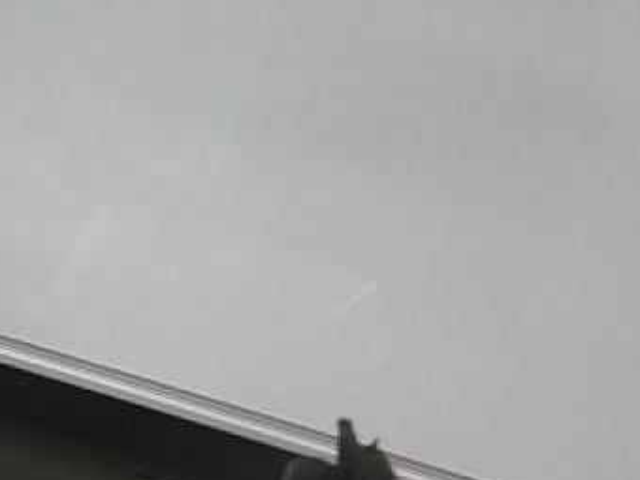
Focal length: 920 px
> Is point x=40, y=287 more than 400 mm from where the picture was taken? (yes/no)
Yes
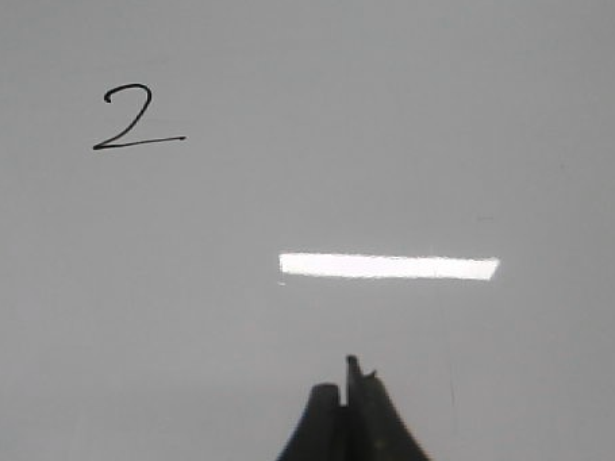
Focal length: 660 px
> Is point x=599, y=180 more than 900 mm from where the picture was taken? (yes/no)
No
